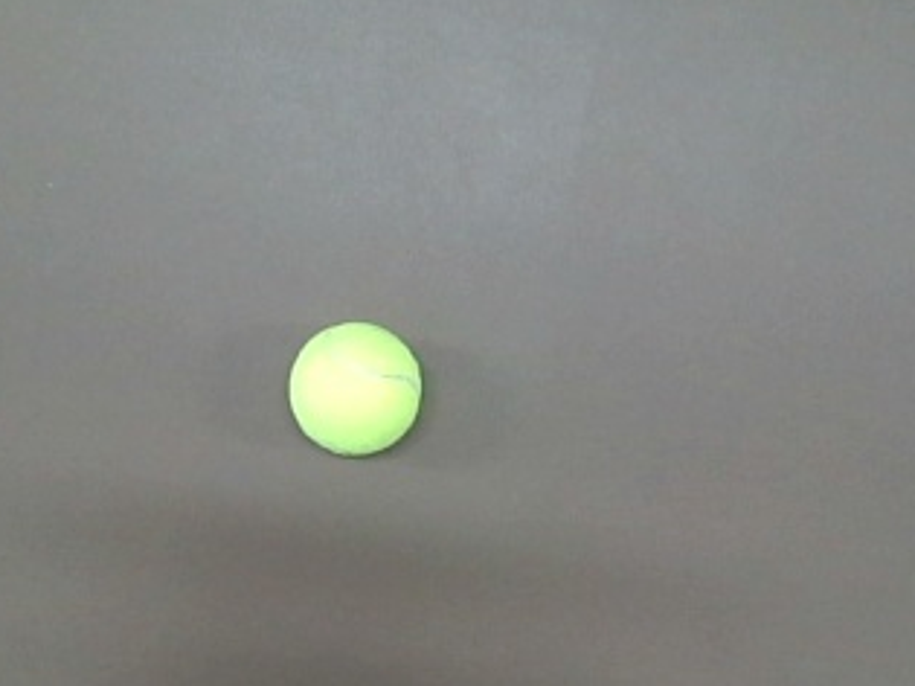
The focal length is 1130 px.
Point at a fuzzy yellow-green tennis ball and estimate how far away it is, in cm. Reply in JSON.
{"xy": [355, 385], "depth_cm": 54.4}
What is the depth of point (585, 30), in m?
0.573
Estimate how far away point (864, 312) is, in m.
0.591
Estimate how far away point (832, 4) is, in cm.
56.9
